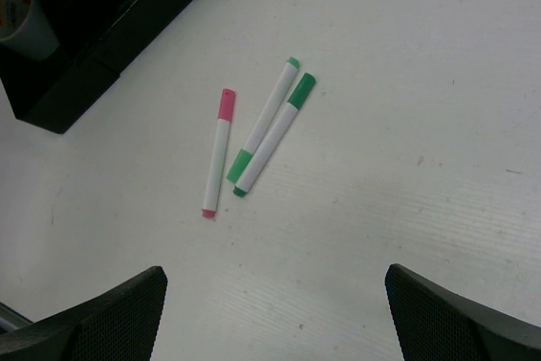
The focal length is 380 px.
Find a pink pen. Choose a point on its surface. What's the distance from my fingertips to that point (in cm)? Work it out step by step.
Where the fingertips would meet: pixel (275, 267), depth ~ 14.9 cm
Pink pen: pixel (217, 154), depth ~ 34.6 cm
Forward = object depth - fingertip depth = 34.6 - 14.9 = 19.7 cm
Right of the fingertips ~ -5.5 cm
Down from the fingertips ~ -8.0 cm
Total distance = sqrt(forward**2 + right**2 + down**2) = sqrt(19.7**2 + (-5.5)**2 + (-8.0)**2) = 22.0 cm
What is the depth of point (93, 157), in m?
0.419
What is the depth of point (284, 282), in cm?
31.4
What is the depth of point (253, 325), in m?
0.320
